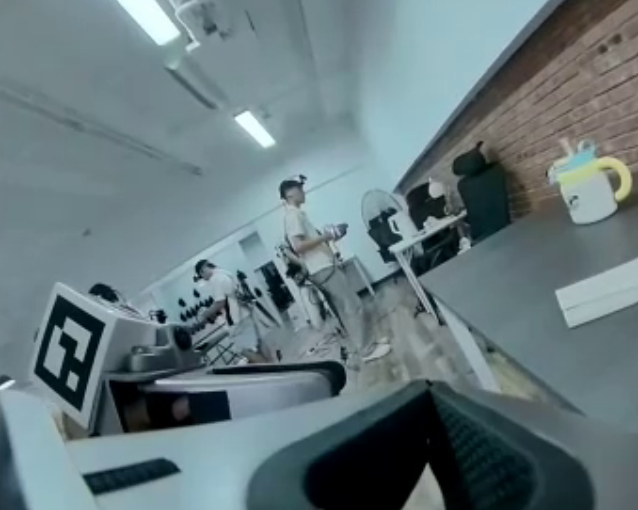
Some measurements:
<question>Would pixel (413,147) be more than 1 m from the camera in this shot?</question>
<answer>Yes</answer>
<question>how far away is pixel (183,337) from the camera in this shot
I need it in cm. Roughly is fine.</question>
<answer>That's 22 cm.</answer>
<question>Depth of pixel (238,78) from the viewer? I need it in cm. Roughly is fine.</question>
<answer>252 cm from the camera.</answer>
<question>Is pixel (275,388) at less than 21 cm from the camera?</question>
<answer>Yes</answer>
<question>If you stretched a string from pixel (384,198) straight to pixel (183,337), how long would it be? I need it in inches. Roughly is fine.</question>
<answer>It's about 137 in.</answer>
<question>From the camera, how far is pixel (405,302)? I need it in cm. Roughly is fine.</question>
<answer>324 cm.</answer>
